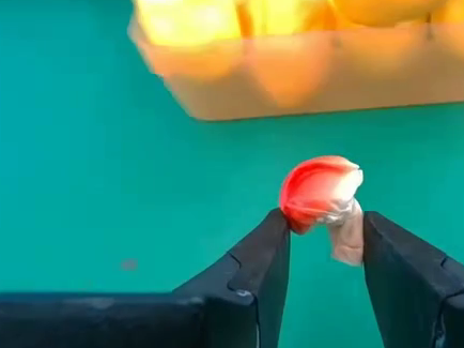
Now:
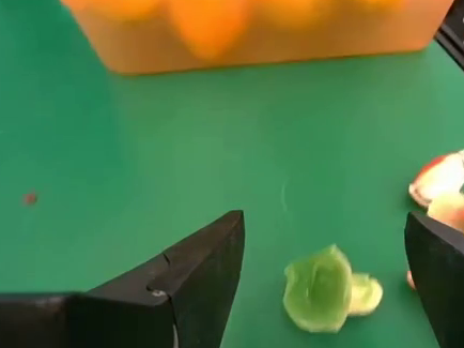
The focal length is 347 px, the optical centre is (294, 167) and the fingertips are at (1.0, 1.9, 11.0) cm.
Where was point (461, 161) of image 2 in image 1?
out of view
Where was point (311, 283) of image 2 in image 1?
out of view
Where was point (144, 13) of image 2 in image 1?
[227, 75]
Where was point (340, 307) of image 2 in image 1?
out of view
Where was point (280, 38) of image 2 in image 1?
[363, 89]
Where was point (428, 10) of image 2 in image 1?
out of view
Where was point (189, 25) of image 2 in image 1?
[271, 82]
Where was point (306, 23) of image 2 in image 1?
[394, 76]
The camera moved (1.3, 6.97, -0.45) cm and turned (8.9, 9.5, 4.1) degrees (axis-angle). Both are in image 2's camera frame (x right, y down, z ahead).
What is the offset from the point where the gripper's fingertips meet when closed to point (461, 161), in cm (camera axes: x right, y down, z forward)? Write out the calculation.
In image 1: out of view, so can't triangulate
Depth ≈ 16.8 cm
Right of the camera = (x − centre x) × depth ÷ focal length = (461 − 294) × 16.8 ÷ 347 = 8.1 cm
Down from the camera = (y − centre y) × depth ÷ focal length = (161 − 167) × 16.8 ÷ 347 = -0.3 cm
From the fingertips = (right, down, depth) − fingertips = (8.1, -0.3, 16.8) − (1.0, 1.9, 11.0) = (7.1, -2.2, 5.8) cm
Is that point where the fingertips would close? no
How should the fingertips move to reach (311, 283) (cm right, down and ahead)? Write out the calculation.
In image 1: out of view, so can't triangulate
Depth ≈ 12.5 cm
Right of the camera = (x − centre x) × depth ÷ focal length = (311 − 294) × 12.5 ÷ 347 = 0.6 cm
Down from the camera = (y − centre y) × depth ÷ focal length = (283 − 167) × 12.5 ÷ 347 = 4.2 cm
From the fingertips = (right, down, depth) − fingertips = (0.6, 4.2, 12.5) − (1.0, 1.9, 11.0) = (-0.4, 2.3, 1.5) cm
Is that point where the fingertips would close? no
